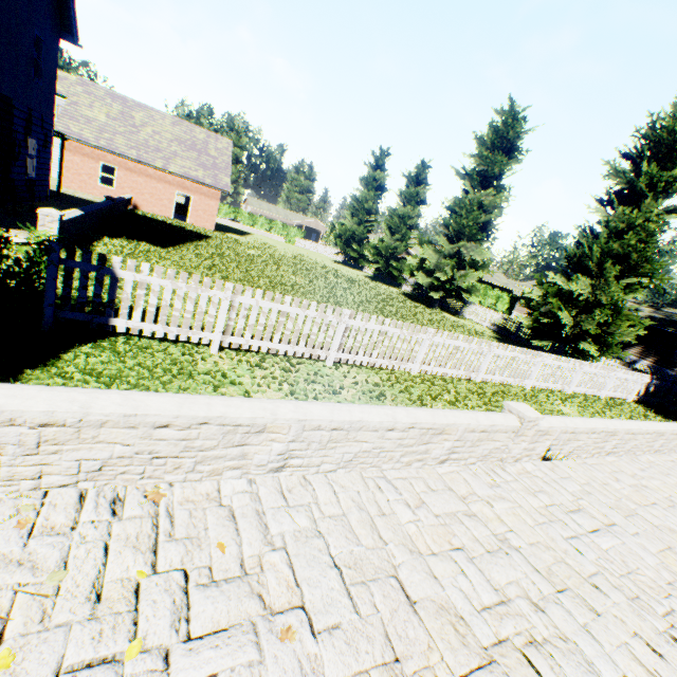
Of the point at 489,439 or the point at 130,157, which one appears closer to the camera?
the point at 489,439

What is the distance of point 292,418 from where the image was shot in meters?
3.44

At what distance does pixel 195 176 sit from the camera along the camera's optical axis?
86.9 ft

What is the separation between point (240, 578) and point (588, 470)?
266 inches

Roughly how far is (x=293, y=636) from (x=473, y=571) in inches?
76.0

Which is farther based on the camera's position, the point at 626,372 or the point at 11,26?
the point at 626,372

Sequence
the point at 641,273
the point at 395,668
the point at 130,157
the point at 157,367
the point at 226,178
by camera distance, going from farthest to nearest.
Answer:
the point at 226,178 > the point at 130,157 > the point at 641,273 > the point at 157,367 > the point at 395,668

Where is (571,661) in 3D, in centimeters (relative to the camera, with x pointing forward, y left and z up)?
(277, -191, -264)

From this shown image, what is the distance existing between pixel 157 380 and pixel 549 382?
11.9 metres

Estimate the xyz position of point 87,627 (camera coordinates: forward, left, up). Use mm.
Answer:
(2021, 1500, -1728)

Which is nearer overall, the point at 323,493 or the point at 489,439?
the point at 323,493

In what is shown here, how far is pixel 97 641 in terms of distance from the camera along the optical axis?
198 cm

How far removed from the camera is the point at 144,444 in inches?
115

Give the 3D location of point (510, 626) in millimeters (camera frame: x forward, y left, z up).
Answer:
(2889, -1467, -2460)

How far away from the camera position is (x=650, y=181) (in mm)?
14031

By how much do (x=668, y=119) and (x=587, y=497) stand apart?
1778cm

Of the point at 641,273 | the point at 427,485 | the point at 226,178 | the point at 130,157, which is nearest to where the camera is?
the point at 427,485

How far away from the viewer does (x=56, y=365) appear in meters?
4.45

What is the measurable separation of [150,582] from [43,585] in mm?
614

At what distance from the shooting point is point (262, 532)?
118 inches

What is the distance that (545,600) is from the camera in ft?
10.7

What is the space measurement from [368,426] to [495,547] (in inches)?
74.1

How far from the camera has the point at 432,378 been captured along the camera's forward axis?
29.1 ft
